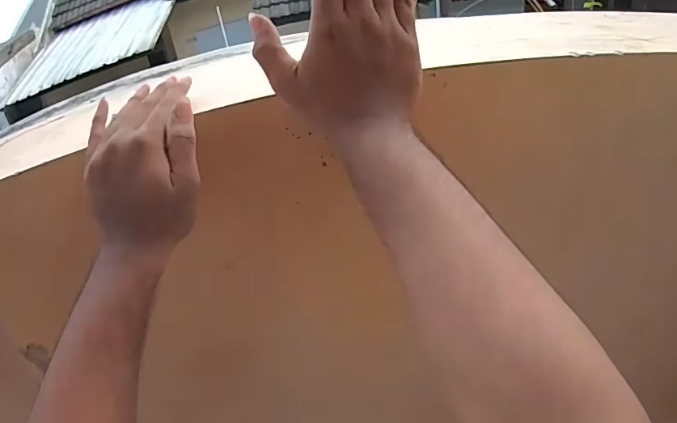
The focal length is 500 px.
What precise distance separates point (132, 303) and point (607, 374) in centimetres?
30.5

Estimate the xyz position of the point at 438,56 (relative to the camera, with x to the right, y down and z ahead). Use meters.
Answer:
(0.081, -0.131, 0.395)

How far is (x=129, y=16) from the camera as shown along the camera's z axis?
1076.5 cm

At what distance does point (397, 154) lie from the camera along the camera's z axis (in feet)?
1.035

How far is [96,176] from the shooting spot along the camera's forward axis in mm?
355

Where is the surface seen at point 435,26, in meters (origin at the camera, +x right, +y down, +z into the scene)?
(0.093, -0.189, 0.473)

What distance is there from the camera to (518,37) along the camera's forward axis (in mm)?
426

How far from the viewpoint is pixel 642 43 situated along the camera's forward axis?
0.397m

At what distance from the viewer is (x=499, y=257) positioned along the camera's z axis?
10.11 inches

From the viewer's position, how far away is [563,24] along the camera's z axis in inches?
17.68

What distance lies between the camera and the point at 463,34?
441 millimetres

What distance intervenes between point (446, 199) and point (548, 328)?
0.333 ft

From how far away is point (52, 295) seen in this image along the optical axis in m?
0.521

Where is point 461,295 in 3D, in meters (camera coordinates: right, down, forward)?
(0.065, 0.044, 0.252)
